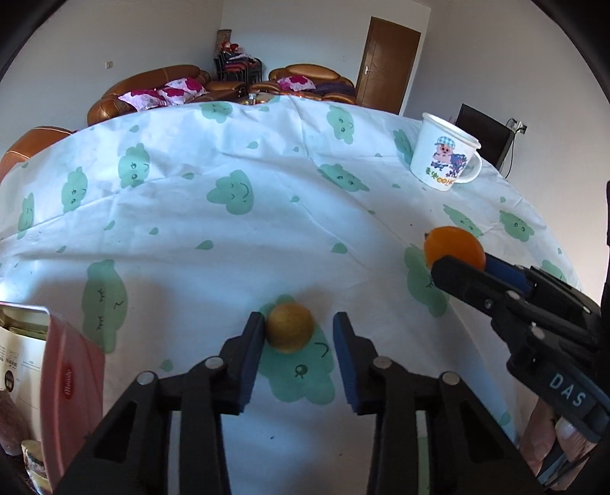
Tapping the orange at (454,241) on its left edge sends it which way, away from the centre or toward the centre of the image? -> away from the centre
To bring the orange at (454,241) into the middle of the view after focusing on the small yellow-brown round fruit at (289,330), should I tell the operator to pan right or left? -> right
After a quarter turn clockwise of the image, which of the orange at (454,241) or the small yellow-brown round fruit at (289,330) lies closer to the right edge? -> the orange
